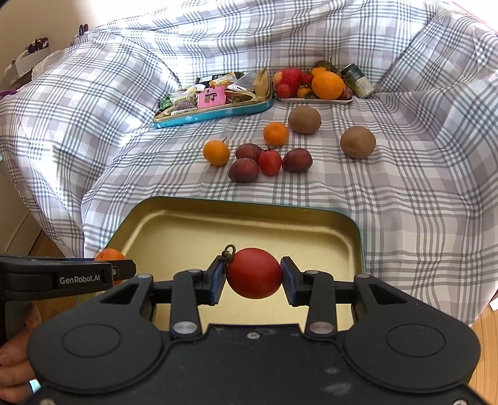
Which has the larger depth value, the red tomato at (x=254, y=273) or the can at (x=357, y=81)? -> The can lies farther out.
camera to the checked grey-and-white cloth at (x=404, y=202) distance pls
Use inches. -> Around 10 inches.
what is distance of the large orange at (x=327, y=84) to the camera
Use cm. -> I'd say 44 centimeters.
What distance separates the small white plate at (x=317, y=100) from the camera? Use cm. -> About 48 centimeters.
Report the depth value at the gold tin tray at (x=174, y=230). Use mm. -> Its depth is about 312 millimeters.
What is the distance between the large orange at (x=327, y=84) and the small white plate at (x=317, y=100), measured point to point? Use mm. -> roughly 49 millimeters
